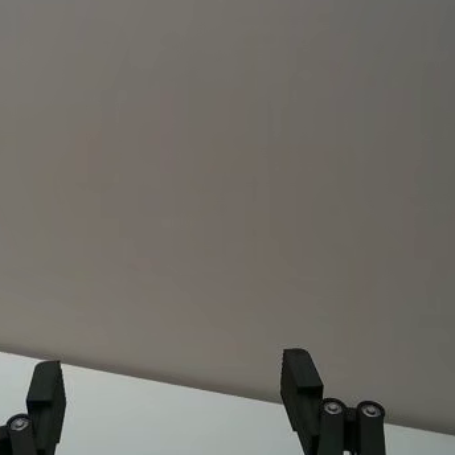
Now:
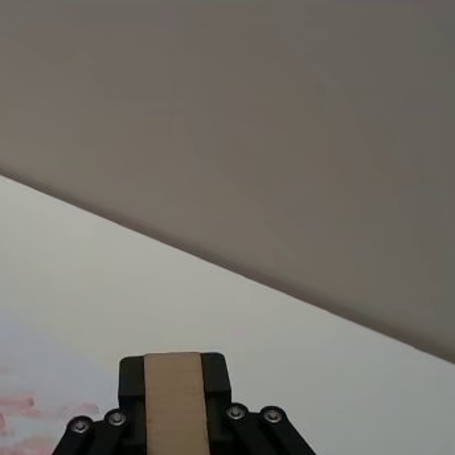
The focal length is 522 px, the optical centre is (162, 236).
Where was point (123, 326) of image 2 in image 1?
hidden
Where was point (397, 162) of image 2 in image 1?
[210, 257]
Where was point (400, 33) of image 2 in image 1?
[188, 169]
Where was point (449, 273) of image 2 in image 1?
[267, 333]
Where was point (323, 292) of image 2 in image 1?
[182, 373]
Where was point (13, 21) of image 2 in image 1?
out of view
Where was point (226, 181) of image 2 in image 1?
[87, 296]
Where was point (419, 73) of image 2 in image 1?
[208, 193]
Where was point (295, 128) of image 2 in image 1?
[132, 245]
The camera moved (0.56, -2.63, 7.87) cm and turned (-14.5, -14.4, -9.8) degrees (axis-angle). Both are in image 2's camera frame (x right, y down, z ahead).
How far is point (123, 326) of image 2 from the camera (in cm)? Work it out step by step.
Same point in image 1: hidden, so can't triangulate
Depth: about 34.5 cm
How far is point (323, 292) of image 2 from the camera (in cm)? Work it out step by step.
Same point in image 1: (182, 373)
Lens distortion: small
Corrected for the turn = (182, 373) rotated by (14.5, 14.4, 9.8) degrees = (302, 253)
Parallax in y = 253 - 292 = -39 px
Pixels from centre = 253 - 236 = 17 px
Depth = (focal length * move down - pixels from centre * move ahead) / parallax = (522 * (-2.63) - 17 * 7.87) / (-39) = (-1372.86 - 133.79) / (-39) = -1506.65 / (-39) = 38.6 cm
